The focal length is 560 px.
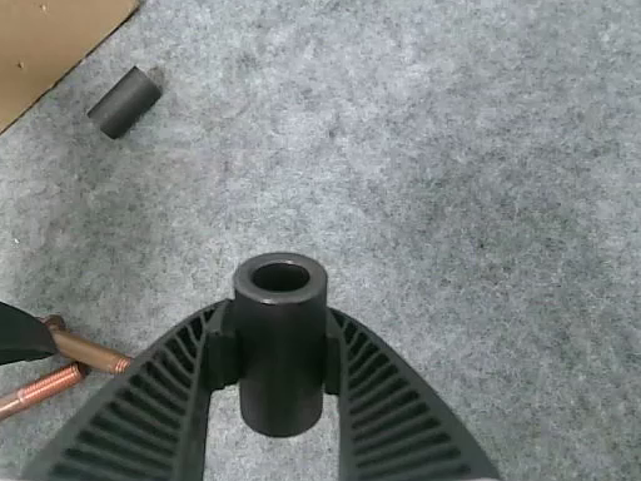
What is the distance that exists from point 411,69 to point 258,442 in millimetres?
174

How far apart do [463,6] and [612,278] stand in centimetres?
13.5

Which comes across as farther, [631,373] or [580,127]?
[580,127]

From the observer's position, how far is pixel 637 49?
232 mm

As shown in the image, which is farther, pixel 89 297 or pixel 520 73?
pixel 89 297

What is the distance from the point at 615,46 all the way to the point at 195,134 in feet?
0.62

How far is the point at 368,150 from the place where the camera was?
0.820 feet

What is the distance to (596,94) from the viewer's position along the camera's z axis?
0.23m

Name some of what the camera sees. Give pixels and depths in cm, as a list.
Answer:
- loose sleeve [123,100]: 27.2 cm
- black sleeve [278,355]: 11.5 cm

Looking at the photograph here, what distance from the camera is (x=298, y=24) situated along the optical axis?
27.6cm

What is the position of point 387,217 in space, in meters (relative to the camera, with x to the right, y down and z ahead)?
(0.029, -0.010, 0.240)

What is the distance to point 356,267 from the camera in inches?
9.38

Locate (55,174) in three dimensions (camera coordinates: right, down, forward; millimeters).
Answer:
(-137, -34, 290)

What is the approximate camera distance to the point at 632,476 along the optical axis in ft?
0.64

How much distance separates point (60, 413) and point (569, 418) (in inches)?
8.33

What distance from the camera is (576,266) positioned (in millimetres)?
217

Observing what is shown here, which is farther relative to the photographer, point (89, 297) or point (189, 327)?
point (89, 297)

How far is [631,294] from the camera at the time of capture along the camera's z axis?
8.26 inches
